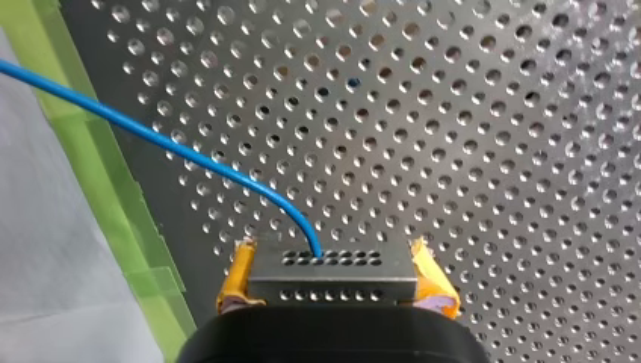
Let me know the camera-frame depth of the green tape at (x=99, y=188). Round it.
32 centimetres
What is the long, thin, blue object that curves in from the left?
It is a blue cable.
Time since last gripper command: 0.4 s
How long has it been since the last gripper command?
0.4 s
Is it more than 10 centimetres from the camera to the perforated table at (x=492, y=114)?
yes
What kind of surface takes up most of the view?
A perforated metal surface
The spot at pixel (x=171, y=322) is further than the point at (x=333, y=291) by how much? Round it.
27 centimetres
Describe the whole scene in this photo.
A grey metal surface full of round holes fills most of the view, with green tape along its left edge. A blue cable runs in from the left to a metal piece with rows of holes at the bottom center. That piece has orange material on both sides and sits above a black rounded shape.
